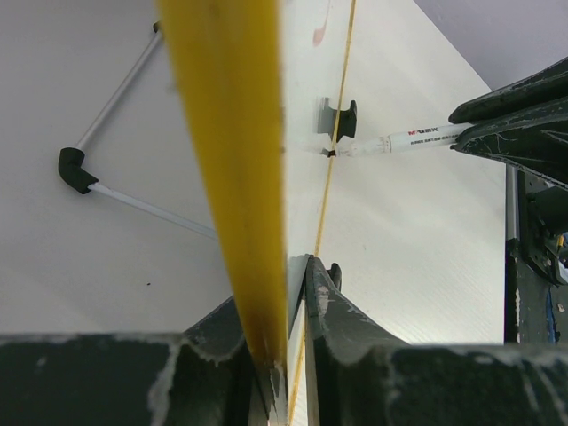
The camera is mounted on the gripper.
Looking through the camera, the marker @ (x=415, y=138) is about 20cm away.
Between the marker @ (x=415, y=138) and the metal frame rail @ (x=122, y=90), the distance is 17cm.
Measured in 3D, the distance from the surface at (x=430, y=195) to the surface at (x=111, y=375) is 39cm.
